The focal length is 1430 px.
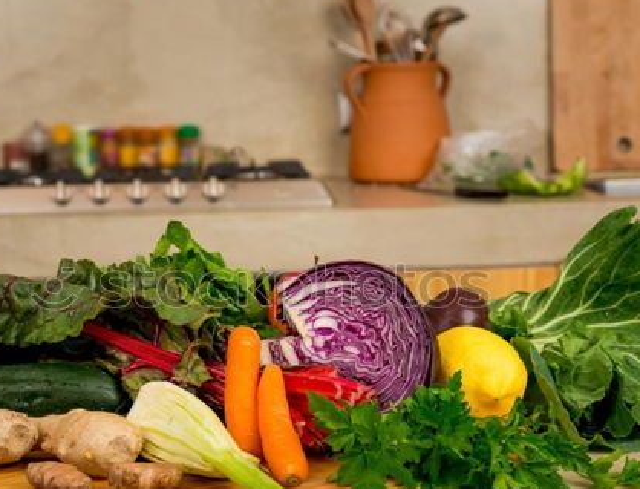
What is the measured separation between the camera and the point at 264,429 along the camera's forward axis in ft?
3.79

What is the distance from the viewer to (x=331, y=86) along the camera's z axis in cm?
346

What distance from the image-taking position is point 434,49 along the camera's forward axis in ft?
10.7

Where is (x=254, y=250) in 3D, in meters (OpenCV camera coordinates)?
(-0.13, 0.01, 2.83)

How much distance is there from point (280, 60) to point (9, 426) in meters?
2.37

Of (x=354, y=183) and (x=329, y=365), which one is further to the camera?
(x=354, y=183)

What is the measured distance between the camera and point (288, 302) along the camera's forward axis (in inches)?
50.2

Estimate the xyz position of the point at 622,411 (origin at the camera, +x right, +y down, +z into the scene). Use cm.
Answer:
(27, 15, 130)

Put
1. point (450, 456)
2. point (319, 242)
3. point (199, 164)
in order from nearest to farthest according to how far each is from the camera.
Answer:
point (450, 456) < point (319, 242) < point (199, 164)

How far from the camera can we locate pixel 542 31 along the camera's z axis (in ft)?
11.4

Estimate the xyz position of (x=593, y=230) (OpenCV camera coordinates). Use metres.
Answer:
(0.27, -0.01, 1.40)

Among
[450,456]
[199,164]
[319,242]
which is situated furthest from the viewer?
[199,164]

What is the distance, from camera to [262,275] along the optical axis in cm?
134

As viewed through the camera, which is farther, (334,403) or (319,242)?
(319,242)

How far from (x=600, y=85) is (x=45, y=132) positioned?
133 centimetres

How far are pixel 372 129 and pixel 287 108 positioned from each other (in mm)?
288

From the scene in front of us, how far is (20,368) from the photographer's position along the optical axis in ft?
4.10

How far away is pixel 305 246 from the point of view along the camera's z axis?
9.34ft

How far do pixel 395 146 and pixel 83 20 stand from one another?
2.68 feet

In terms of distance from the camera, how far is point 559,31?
3448 mm

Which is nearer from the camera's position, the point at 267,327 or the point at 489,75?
the point at 267,327

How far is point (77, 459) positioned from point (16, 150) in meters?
2.35

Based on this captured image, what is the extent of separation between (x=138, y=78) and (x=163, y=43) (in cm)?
10
